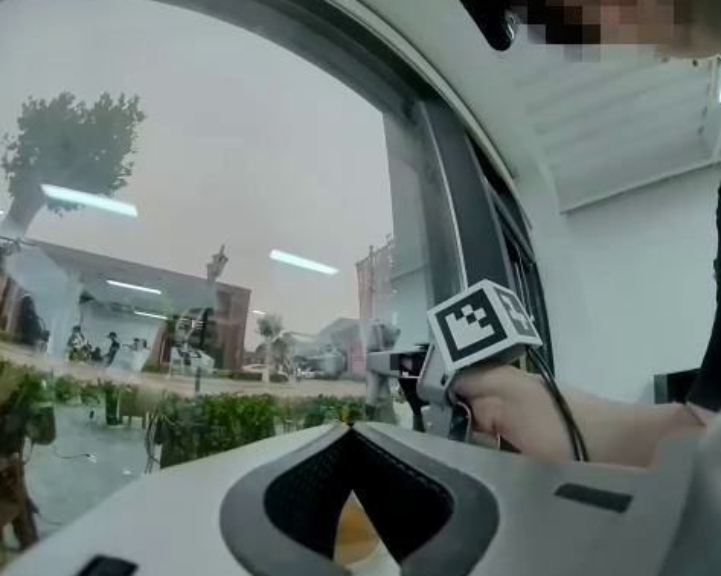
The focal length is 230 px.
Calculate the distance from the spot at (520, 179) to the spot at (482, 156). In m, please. 0.760 m.
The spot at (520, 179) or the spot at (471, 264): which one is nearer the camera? The spot at (471, 264).
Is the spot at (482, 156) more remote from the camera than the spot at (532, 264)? No.
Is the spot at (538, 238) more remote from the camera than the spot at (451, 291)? Yes.
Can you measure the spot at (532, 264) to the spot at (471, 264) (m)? 0.927 m.
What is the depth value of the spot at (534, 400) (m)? 0.162 m.
